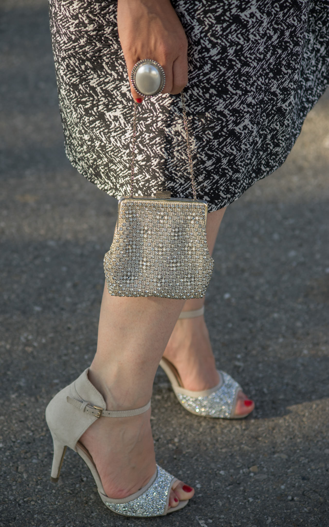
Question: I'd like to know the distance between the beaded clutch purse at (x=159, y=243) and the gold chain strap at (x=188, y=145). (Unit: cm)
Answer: 11.7 cm

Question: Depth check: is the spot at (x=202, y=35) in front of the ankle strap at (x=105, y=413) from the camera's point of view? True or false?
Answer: true

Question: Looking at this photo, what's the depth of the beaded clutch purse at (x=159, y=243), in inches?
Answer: 32.8 in

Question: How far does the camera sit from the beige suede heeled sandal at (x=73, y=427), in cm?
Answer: 93.7 cm

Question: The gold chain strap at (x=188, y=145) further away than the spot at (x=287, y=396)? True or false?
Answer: false

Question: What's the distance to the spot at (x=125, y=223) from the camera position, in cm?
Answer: 82.6 cm

